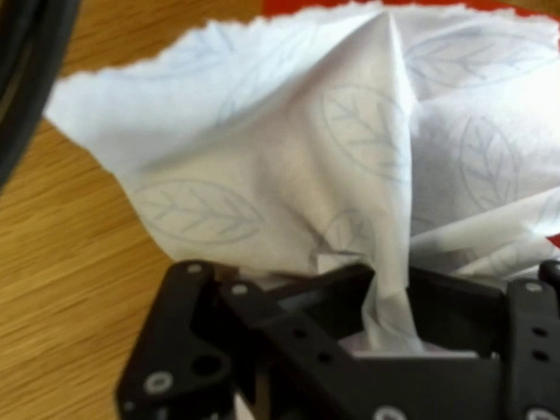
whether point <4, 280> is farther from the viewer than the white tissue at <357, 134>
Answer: Yes.
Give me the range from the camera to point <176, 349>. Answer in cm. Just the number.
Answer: 9.2
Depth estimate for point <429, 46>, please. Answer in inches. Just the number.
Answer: 5.7
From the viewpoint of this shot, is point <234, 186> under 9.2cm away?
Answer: No.
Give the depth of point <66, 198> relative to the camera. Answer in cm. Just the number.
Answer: 17.7
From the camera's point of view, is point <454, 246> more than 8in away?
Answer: No.
